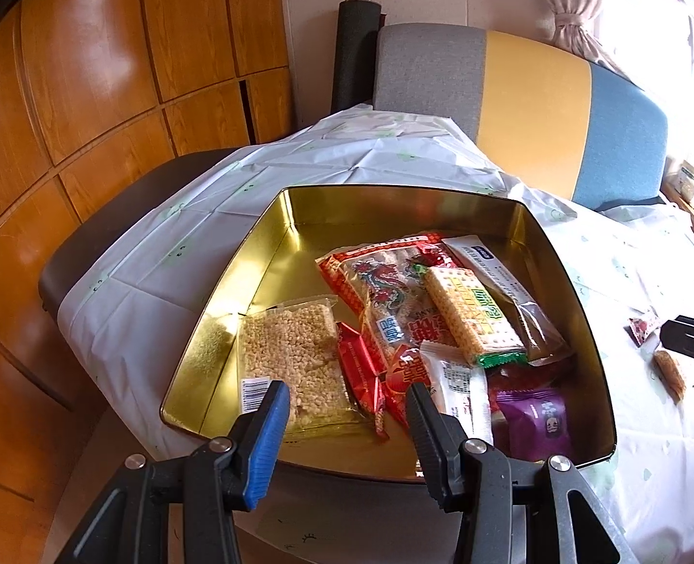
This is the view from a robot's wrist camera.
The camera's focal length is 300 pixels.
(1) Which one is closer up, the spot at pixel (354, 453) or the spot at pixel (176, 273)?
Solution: The spot at pixel (354, 453)
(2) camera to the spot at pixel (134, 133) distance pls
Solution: 60.5 cm
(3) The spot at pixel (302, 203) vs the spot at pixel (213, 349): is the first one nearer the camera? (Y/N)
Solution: N
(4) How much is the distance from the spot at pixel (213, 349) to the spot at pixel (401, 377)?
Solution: 13.8 cm
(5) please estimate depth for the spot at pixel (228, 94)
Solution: 88.6 cm
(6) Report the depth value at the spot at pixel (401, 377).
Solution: 18.7 cm
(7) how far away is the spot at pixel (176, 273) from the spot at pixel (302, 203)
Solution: 17.1 cm
